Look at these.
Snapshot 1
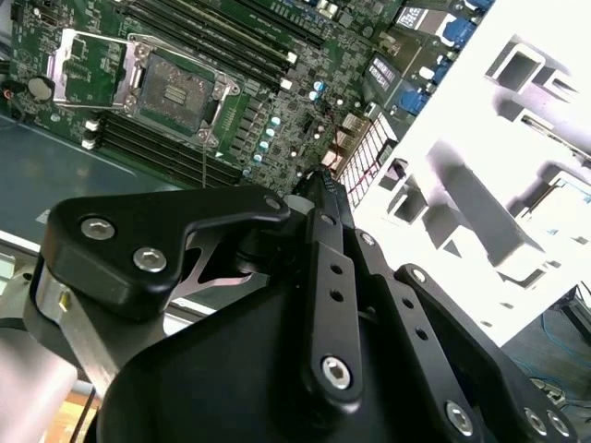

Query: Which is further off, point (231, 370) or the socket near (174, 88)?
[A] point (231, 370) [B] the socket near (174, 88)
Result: B
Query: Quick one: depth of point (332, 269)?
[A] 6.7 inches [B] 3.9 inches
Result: B
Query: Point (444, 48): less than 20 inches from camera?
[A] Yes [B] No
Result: A
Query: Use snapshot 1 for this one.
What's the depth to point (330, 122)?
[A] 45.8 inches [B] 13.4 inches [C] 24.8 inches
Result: B
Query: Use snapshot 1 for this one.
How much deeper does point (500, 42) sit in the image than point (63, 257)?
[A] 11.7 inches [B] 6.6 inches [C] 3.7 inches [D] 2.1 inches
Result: C
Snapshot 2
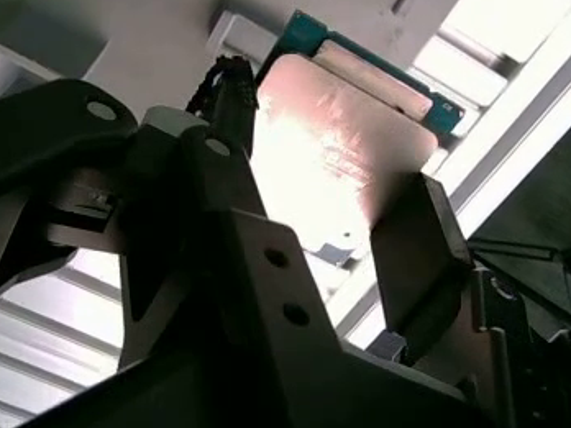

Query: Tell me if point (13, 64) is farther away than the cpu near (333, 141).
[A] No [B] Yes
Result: B
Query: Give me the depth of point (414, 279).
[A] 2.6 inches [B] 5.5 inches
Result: B
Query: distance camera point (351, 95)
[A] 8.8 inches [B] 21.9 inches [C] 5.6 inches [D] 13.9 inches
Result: C
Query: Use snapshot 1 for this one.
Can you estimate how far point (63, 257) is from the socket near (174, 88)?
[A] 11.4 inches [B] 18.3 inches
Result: A
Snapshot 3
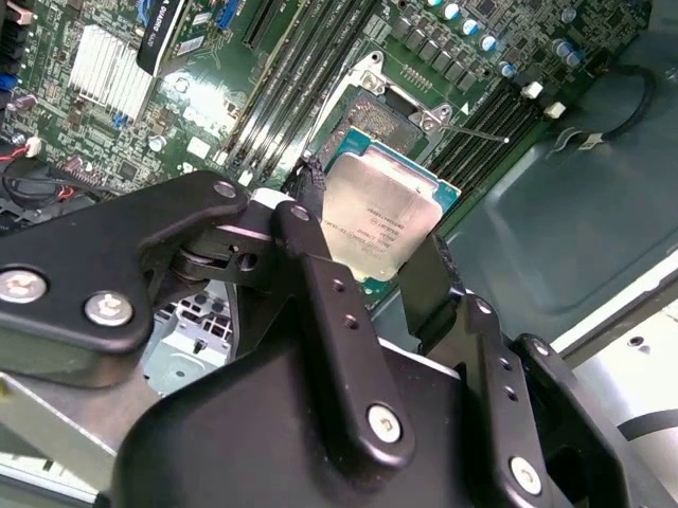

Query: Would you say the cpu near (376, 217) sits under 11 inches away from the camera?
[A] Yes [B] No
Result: A
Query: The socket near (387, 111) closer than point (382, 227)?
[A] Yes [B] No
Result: B
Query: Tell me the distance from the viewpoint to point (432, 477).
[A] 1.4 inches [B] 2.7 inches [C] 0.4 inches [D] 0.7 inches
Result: B
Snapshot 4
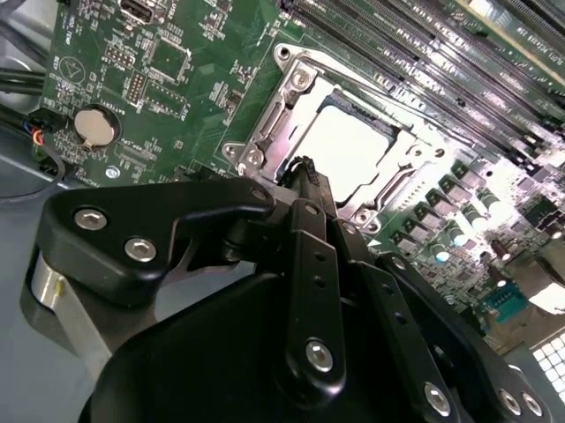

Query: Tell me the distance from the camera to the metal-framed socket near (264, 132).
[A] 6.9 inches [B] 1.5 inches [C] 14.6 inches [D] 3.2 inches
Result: A
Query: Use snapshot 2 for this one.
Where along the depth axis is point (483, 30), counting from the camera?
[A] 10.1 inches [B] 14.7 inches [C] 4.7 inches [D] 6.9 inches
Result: A
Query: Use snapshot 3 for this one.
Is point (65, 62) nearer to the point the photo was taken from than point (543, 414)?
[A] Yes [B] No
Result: B
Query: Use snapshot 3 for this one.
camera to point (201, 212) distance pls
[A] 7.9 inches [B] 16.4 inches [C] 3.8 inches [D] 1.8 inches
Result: C
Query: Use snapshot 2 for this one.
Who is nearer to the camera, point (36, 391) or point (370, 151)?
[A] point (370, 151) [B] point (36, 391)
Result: A
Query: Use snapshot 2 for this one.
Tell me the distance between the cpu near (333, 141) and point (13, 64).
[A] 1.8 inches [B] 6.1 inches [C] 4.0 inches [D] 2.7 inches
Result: B
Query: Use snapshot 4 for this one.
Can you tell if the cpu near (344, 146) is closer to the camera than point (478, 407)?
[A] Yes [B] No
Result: B
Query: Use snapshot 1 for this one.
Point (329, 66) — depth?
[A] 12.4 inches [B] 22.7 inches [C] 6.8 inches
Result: A
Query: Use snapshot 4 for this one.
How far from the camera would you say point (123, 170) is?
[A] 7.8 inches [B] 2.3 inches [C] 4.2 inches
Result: A
